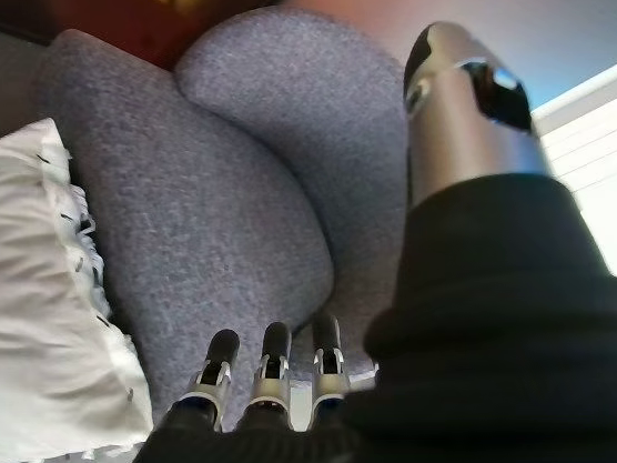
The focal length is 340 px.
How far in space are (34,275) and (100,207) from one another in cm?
12.5

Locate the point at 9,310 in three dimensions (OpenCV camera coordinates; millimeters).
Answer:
(-295, 78, 320)

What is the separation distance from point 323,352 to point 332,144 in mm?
766

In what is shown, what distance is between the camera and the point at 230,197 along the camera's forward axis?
1.942 ft

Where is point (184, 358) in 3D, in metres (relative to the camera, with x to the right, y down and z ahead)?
(-0.153, 0.157, 0.405)

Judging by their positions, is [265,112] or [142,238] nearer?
[142,238]

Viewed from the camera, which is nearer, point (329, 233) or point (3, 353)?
point (3, 353)

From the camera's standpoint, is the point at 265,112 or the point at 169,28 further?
the point at 169,28

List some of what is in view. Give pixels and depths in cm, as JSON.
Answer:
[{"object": "chair", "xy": [226, 199], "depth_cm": 57.9}, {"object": "cushion", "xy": [26, 322], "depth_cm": 32.3}]

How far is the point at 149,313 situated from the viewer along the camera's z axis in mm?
408

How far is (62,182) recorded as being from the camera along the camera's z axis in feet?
1.334

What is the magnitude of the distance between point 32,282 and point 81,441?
17.0 cm

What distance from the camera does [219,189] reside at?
57.4 cm

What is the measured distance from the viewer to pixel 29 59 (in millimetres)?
879

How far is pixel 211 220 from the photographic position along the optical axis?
0.522m

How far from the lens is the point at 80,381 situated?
13.06 inches

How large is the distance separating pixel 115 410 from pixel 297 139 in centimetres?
67.7

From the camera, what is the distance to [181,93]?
635 mm
